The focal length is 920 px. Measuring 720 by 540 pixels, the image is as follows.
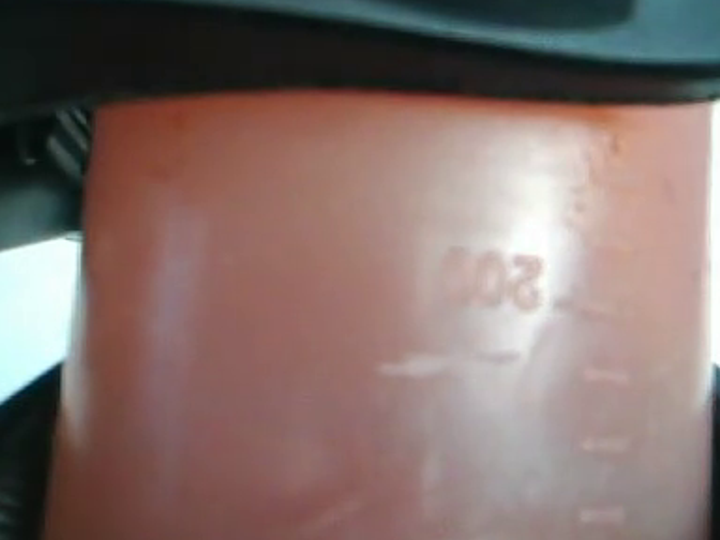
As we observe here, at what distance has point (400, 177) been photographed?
0.274ft

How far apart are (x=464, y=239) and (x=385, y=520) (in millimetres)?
25

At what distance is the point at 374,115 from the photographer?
3.27 inches

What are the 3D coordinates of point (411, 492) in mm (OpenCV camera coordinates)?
(4, 19, 82)

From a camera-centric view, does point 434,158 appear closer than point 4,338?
Yes

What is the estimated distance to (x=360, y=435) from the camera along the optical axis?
3.25 inches

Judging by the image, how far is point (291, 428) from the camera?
0.274 feet

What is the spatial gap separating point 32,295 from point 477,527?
0.836 ft

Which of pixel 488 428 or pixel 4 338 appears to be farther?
pixel 4 338

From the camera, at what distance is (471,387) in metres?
0.08

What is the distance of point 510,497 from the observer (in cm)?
7.9

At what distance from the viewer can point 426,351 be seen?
8.4 centimetres

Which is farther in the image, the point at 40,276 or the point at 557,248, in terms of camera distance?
the point at 40,276

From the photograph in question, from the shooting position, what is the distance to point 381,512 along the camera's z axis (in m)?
0.08

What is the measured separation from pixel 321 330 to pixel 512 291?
0.059 ft

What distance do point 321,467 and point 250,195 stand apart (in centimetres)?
2.5

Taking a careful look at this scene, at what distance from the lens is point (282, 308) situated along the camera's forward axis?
8.4 centimetres

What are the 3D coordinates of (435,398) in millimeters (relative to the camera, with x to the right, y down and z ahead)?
(7, 11, 84)

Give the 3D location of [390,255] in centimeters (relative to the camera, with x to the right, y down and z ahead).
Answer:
(0.3, -0.1, 8.4)
